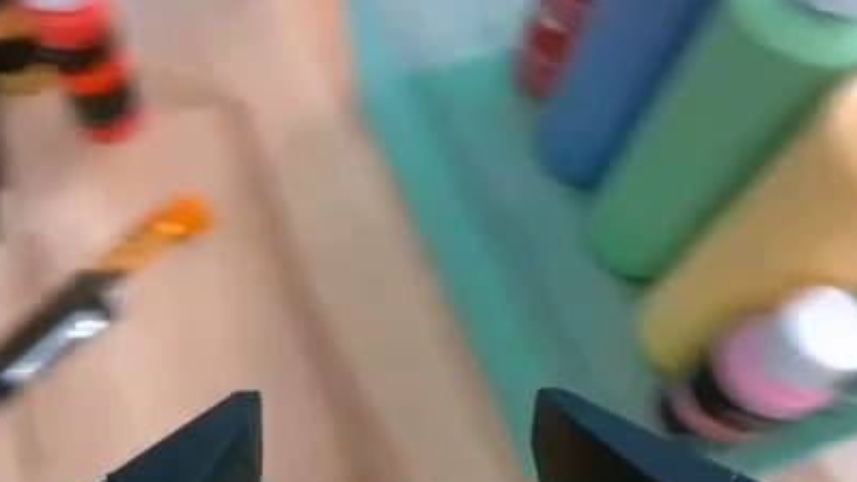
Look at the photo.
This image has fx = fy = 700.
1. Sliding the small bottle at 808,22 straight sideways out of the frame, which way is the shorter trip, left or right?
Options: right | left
right
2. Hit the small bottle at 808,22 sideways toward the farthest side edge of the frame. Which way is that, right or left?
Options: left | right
left
